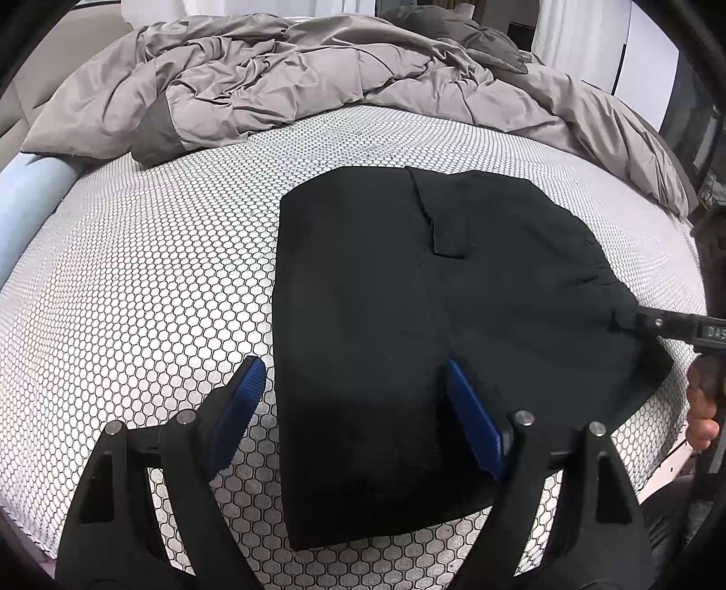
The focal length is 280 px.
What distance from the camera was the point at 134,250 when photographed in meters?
0.233

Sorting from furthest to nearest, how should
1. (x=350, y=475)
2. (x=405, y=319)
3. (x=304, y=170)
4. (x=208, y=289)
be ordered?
(x=304, y=170) → (x=208, y=289) → (x=405, y=319) → (x=350, y=475)

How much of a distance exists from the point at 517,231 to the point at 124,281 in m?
0.365

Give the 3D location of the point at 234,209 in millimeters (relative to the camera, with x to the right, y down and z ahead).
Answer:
(-133, -88, 279)

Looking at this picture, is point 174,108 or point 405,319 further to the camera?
point 174,108

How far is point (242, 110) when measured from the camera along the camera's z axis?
39.4 centimetres

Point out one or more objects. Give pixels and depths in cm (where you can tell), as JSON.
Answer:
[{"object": "folded black fabric pants", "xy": [409, 318], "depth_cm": 14.4}, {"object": "white honeycomb-mesh mattress", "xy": [136, 295]}]

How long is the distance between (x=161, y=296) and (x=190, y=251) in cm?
5.6

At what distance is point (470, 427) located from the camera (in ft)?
0.273

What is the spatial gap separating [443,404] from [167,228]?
0.313 metres

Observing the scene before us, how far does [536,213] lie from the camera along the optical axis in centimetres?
20.8

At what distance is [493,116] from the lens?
0.482 m

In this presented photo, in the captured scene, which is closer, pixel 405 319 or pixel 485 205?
pixel 405 319

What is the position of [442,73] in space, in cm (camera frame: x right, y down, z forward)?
(20.1, -49.6, 47.3)

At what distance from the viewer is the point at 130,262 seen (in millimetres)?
223

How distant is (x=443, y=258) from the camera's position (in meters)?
0.173

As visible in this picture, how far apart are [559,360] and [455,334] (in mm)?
76

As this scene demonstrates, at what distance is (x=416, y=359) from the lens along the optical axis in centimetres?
13.0
